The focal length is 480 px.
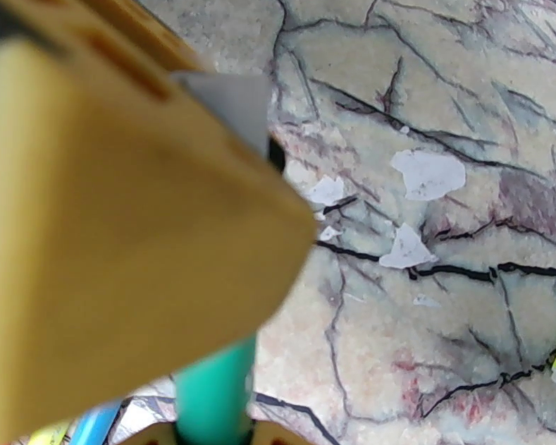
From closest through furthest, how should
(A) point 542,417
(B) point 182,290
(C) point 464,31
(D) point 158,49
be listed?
(B) point 182,290, (D) point 158,49, (A) point 542,417, (C) point 464,31

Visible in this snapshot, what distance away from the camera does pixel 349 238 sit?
0.700ft

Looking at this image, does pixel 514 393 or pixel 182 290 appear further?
pixel 514 393

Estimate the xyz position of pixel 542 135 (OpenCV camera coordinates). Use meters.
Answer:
(0.134, -0.039, 0.205)

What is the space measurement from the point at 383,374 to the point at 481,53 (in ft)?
0.537

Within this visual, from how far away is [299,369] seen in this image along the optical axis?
207 mm

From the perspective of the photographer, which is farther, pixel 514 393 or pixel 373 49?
pixel 373 49

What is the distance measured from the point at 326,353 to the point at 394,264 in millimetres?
49

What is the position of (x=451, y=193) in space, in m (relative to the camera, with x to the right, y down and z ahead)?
(0.081, -0.012, 0.209)

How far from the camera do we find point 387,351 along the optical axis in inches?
7.95

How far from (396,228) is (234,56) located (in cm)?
12.1

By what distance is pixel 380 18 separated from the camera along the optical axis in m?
0.229

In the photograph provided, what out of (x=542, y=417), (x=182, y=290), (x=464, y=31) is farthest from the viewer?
(x=464, y=31)

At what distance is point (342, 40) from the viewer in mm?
230

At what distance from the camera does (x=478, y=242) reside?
7.99 inches

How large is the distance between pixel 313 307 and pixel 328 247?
0.027 metres

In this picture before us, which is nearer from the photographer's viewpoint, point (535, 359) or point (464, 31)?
point (535, 359)

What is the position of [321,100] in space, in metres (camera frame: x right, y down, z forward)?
(0.022, -0.059, 0.227)

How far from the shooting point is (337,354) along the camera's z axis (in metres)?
0.205

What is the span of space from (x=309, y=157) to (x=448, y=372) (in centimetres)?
12.0

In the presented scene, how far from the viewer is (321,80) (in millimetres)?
228

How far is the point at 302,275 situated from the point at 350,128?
0.072 m

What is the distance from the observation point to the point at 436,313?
0.660 ft
